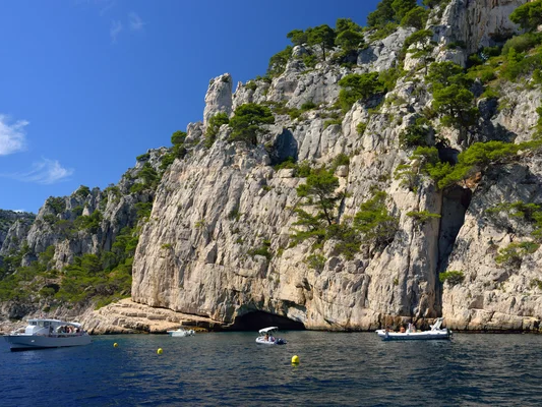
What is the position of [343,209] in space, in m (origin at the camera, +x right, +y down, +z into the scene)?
(11.44, 0.89, 67.29)

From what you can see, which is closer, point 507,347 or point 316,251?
point 507,347

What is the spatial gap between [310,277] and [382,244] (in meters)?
11.5

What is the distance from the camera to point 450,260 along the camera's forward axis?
53.1 meters

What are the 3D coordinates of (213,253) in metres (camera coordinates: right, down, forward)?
(-10.25, 8.91, 75.52)

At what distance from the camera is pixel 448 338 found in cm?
4202

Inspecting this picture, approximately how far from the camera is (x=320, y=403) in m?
19.5

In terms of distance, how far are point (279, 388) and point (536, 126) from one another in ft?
159

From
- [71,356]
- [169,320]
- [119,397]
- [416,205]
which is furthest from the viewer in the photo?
[169,320]

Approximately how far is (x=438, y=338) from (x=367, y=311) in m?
13.7

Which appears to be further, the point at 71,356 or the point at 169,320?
the point at 169,320

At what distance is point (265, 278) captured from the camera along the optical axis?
69.1m

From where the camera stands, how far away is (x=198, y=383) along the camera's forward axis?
25857 mm

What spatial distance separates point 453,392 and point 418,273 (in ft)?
110

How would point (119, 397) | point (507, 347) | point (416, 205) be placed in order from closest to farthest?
point (119, 397)
point (507, 347)
point (416, 205)

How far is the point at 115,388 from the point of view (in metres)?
25.4

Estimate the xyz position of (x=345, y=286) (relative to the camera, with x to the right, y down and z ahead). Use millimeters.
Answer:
(10103, 11271, 57777)

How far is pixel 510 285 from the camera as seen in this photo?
4647cm

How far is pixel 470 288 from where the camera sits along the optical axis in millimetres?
49103

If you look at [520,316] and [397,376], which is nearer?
[397,376]

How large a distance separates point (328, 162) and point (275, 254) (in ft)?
66.8

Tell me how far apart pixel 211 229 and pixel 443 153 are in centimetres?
4185

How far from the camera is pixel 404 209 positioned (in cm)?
5742
